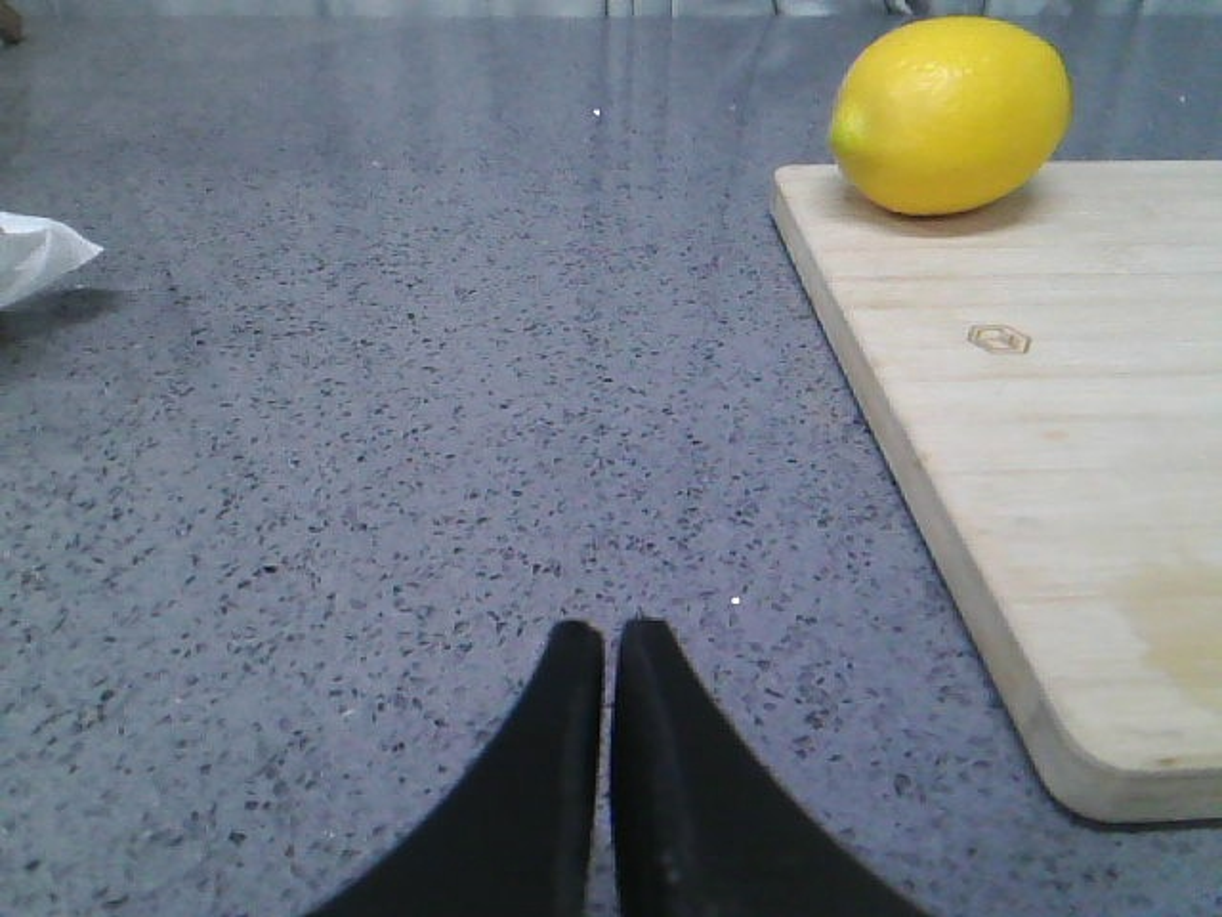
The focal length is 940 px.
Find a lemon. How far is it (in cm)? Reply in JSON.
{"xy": [951, 109], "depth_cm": 29.9}
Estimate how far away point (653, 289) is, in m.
0.333
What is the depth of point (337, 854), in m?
0.163
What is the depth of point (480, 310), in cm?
32.0
